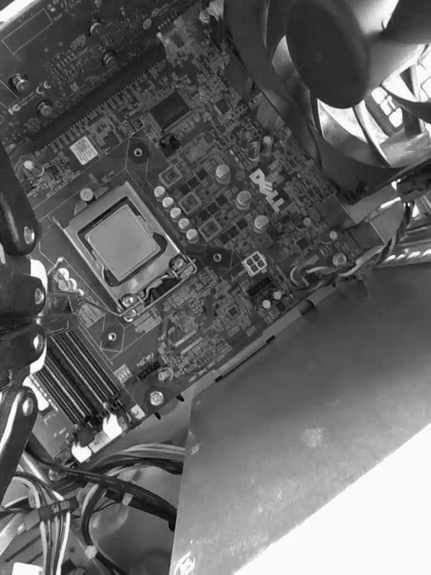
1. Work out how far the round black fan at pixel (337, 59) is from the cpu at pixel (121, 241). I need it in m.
The round black fan at pixel (337, 59) and the cpu at pixel (121, 241) are 0.137 meters apart.
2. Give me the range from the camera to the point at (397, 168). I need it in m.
The point at (397, 168) is at a depth of 0.128 meters.
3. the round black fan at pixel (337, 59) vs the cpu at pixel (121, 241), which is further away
Measured from the camera, the farther of the round black fan at pixel (337, 59) and the cpu at pixel (121, 241) is the cpu.
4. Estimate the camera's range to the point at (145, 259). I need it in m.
Measured from the camera, the point at (145, 259) is 0.207 meters away.
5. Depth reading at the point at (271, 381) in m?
The range from the camera to the point at (271, 381) is 0.158 meters.
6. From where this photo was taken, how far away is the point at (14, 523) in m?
The point at (14, 523) appears at a camera distance of 0.186 meters.
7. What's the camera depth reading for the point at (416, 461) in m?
From the viewpoint of this photo, the point at (416, 461) is 0.072 meters away.
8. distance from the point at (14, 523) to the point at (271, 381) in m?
The vector from the point at (14, 523) to the point at (271, 381) has a length of 0.154 meters.
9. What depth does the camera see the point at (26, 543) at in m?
The camera sees the point at (26, 543) at a depth of 0.214 meters.
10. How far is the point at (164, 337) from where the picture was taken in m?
The point at (164, 337) sits 0.213 meters from the camera.
